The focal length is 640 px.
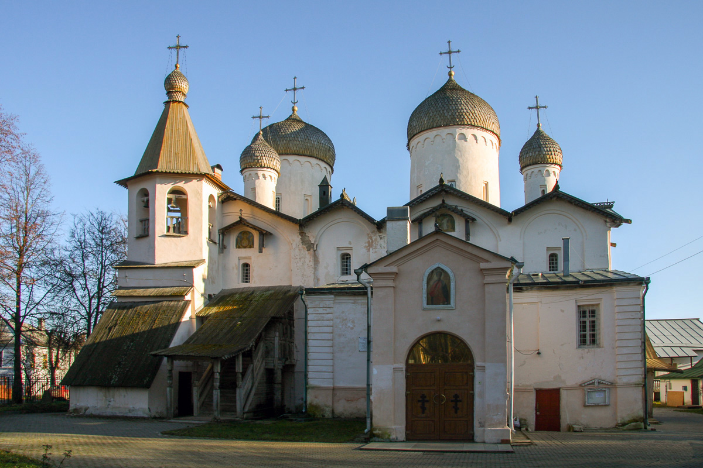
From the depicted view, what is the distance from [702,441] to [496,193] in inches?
490

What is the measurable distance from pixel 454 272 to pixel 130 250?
13.1m

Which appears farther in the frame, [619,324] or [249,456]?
[619,324]

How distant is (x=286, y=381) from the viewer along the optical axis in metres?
21.0

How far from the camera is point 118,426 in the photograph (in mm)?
16938

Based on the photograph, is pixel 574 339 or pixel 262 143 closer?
pixel 574 339

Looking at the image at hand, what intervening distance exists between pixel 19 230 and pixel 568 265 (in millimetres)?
18432

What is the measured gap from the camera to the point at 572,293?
17.3 meters

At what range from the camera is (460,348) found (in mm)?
13773

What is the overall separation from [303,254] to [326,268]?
97cm

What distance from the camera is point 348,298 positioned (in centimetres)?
1902

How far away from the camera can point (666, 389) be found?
3788 cm

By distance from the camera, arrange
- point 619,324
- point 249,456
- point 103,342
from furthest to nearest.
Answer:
point 103,342 > point 619,324 > point 249,456

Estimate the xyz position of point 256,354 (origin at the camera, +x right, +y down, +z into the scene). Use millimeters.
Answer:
(-2814, 3599, 19094)

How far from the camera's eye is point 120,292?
21.8m

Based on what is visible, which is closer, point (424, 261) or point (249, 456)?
point (249, 456)

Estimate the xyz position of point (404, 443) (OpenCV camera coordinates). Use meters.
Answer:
(1.10, 4.34, 13.30)

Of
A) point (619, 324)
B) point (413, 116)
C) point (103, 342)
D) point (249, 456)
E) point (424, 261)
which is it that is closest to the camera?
point (249, 456)

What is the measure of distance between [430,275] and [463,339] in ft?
5.01

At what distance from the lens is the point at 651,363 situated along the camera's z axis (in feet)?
74.2

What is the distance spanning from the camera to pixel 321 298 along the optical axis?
62.5 feet

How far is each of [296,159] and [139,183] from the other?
313 inches

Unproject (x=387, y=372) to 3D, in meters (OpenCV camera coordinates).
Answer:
(0.77, 2.98, 13.75)
